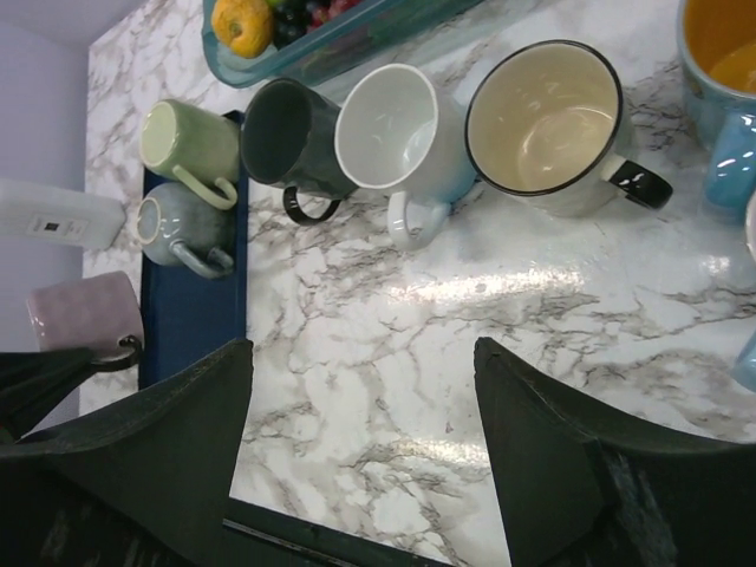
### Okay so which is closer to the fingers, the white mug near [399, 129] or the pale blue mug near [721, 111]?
the pale blue mug

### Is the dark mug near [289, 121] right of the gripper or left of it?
left

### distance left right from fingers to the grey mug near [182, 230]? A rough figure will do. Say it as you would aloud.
left: twenty centimetres

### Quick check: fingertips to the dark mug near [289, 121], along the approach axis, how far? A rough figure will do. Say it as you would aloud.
thirty centimetres

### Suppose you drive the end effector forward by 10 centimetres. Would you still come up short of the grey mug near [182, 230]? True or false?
true

